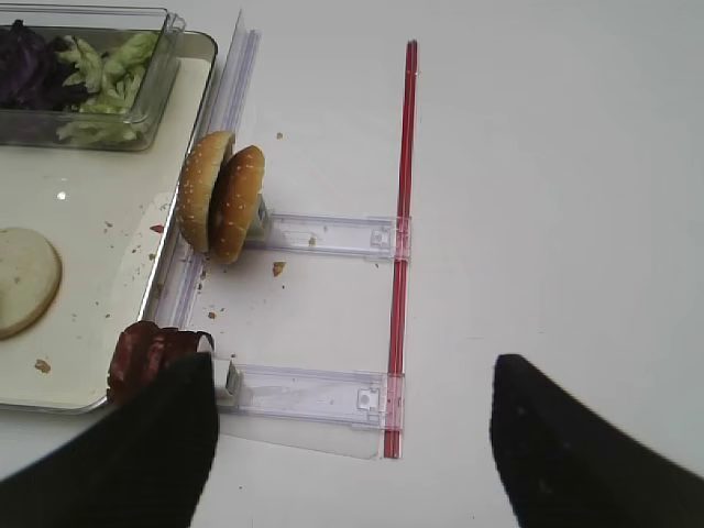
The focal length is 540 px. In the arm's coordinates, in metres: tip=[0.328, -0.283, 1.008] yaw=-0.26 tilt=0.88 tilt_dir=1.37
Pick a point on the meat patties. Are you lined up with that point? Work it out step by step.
Meat patties: pixel (149, 356)
Going straight down, the gripper lands at: (379, 493)
Offset right in the picture ≈ -0.141 m
Offset up in the picture ≈ 0.073 m
Picture right, in the arm's axes = (cos(yaw), sin(yaw)) = (cos(-0.26), sin(-0.26)) = (0.966, -0.257)
Picture up, in the arm's axes = (-sin(yaw), cos(yaw)) = (0.257, 0.966)
Move = offset right × picture right + offset up × picture up = -0.141 × (0.966, -0.257) + 0.073 × (0.257, 0.966) = (-0.117, 0.107) m
Target = tip + move = (0.328, -0.283) + (-0.117, 0.107) = (0.211, -0.176) m
Length of the move = √((-0.117)² + 0.107²) = 0.159 m
Lined up (within 0.02 m)? 0.159 ≥ 0.02, so no
